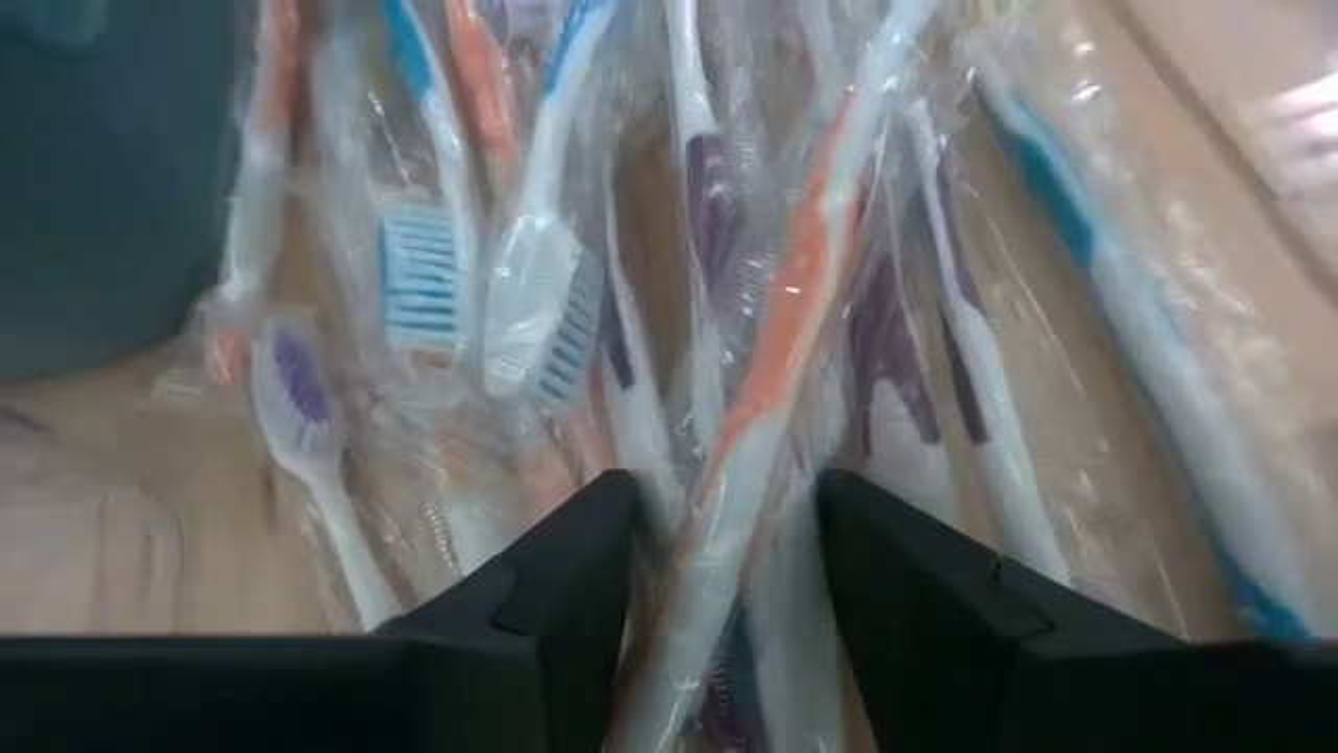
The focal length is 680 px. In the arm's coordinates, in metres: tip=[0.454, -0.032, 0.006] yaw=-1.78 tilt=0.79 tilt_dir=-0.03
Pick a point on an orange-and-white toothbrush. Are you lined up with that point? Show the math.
Orange-and-white toothbrush: pixel (732, 492)
Spot straight below the gripper: (736, 501)
Gap right in the image ≈ 0.000 m
Gap up in the image ≈ 0.000 m
Image right, in the arm's axes = (cos(yaw), sin(yaw)) = (cos(-1.78), sin(-1.78)) = (-0.208, -0.978)
Image up, in the arm's axes = (-sin(yaw), cos(yaw)) = (0.978, -0.208)
Move = gap right · image right + gap up · image up = 0.000 · (-0.208, -0.978) + 0.000 · (0.978, -0.208) = (0.000, 0.000) m
Goal = tip + move = (0.454, -0.032) + (0.000, 0.000) = (0.454, -0.032) m
Length of the move = √(0.000² + 0.000²) = 0.000 m
Lined up (within 0.02 m)? 0.000 < 0.02, so yes
